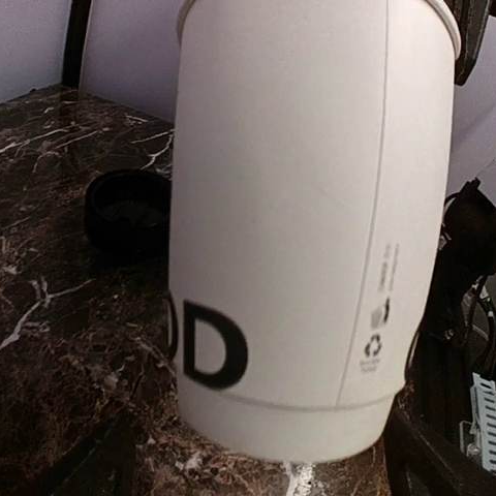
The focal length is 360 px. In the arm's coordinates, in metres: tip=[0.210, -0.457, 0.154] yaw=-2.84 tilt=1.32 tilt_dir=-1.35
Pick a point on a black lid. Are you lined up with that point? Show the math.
Black lid: at (127, 202)
Spot straight below the gripper: (261, 437)
Gap right in the picture ≈ -0.099 m
Gap up in the picture ≈ 0.245 m
Picture right, in the arm's axes = (cos(yaw), sin(yaw)) = (cos(-2.84), sin(-2.84)) = (-0.955, -0.297)
Picture up, in the arm's axes = (-sin(yaw), cos(yaw)) = (0.297, -0.955)
Move = gap right · picture right + gap up · picture up = -0.099 · (-0.955, -0.297) + 0.245 · (0.297, -0.955) = (0.167, -0.205) m
Goal = tip + move = (0.210, -0.457) + (0.167, -0.205) = (0.377, -0.662) m
Distance to move = √(0.167² + (-0.205)²) = 0.264 m
Lined up (within 0.02 m)? 0.264 ≥ 0.02, so no
